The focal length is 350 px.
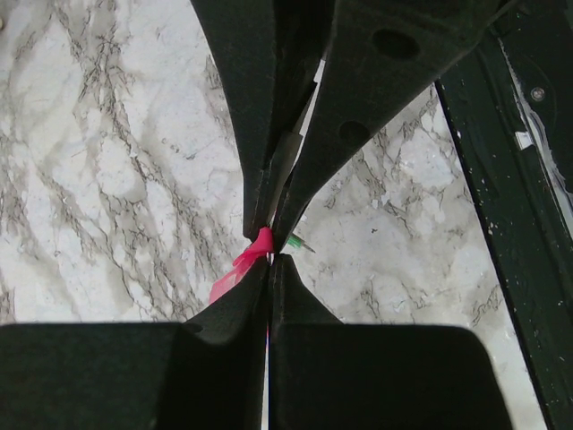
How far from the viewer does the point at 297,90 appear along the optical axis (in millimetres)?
95

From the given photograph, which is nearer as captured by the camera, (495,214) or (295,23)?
(295,23)

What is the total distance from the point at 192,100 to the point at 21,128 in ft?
0.674

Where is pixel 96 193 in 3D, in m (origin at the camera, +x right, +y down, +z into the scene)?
(-0.206, -0.028, 0.370)

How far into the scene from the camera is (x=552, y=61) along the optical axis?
0.310 metres

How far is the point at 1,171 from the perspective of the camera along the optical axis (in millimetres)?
392

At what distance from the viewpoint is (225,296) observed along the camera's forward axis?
0.097 metres

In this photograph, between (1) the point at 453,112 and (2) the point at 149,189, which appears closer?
(1) the point at 453,112

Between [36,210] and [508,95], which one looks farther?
[36,210]

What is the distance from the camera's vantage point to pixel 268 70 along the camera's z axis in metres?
0.079

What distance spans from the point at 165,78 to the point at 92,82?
0.087 metres

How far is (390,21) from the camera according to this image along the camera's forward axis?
0.172 feet

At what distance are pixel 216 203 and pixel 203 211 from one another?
0.015 m

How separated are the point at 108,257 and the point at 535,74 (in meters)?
0.444

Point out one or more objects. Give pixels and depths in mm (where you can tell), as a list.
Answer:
- pink key [257,246]: 139 mm
- green key [296,242]

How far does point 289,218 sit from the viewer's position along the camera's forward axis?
0.423 ft

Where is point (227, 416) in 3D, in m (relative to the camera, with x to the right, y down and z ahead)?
(-0.010, 0.032, 0.057)

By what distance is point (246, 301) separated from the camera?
0.305 feet
